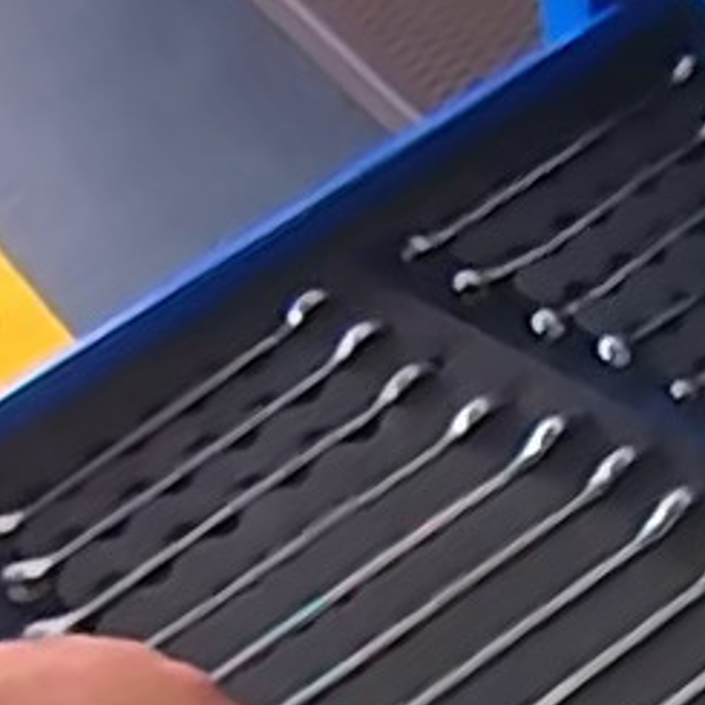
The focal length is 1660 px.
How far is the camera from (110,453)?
1.981 feet

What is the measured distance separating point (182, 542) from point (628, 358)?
0.174 m

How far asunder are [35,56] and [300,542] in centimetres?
128.1

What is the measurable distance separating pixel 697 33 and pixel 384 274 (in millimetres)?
161

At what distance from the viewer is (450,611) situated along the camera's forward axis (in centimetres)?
55.8

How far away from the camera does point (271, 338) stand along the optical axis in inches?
24.30

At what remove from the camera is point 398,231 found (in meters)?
0.633

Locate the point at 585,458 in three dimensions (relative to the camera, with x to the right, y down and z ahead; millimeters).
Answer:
(81, 37, 574)

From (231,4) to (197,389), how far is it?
3.572 feet

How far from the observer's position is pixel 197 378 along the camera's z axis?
61.5cm

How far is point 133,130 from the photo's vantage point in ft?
5.519

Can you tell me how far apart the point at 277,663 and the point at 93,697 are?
0.107m

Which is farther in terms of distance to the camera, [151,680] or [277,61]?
[277,61]

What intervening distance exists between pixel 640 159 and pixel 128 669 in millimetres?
295

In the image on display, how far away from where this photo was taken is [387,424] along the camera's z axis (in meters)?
0.594

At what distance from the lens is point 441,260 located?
0.631 m

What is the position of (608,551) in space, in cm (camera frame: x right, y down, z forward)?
(8.7, 6.8, 55.9)

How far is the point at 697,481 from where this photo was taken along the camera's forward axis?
22.29 inches

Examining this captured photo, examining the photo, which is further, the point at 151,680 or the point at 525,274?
the point at 525,274

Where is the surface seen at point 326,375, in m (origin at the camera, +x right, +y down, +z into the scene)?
(-0.009, 0.009, 0.607)

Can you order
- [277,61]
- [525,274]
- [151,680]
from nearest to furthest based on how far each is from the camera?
[151,680], [525,274], [277,61]

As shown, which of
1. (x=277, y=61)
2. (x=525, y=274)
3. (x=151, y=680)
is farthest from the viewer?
(x=277, y=61)
